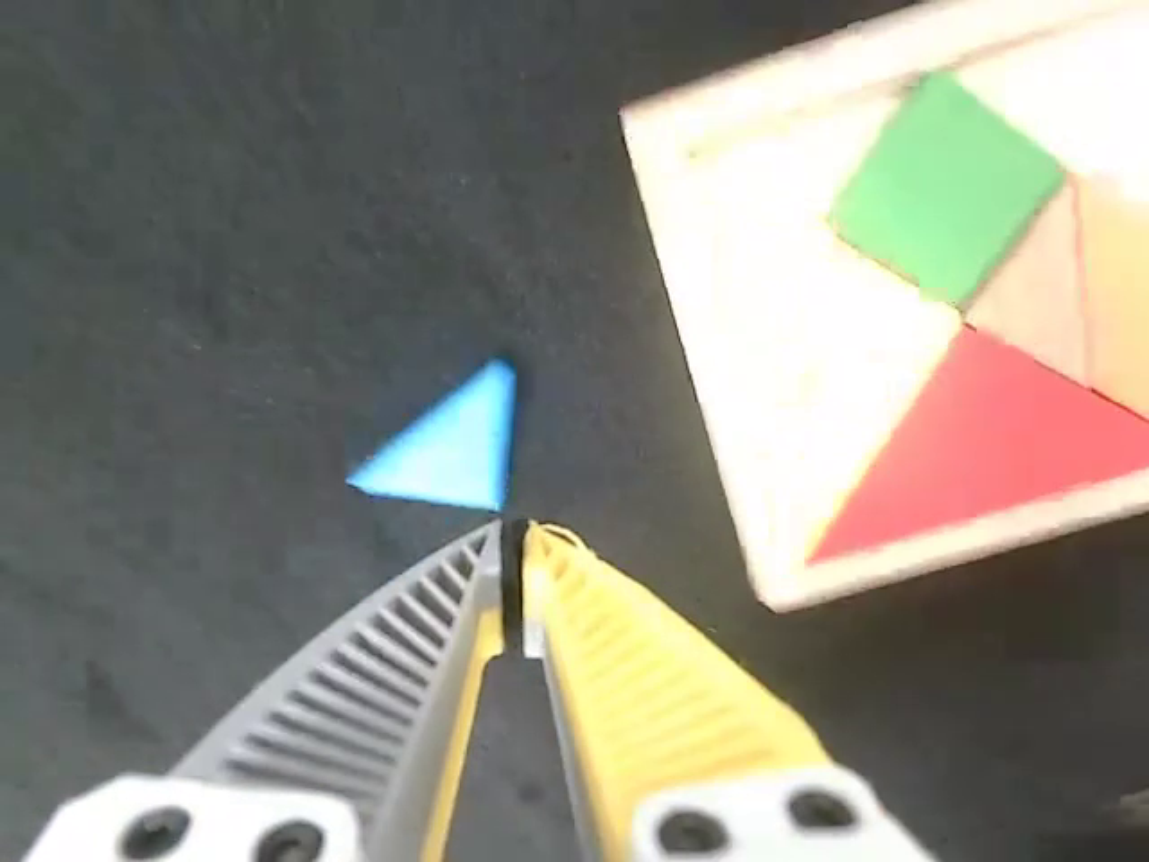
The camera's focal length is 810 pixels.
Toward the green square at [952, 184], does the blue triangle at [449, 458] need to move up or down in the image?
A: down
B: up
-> B
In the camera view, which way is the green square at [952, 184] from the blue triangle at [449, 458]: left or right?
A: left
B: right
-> B
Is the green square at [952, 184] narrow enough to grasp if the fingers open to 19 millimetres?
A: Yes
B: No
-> B
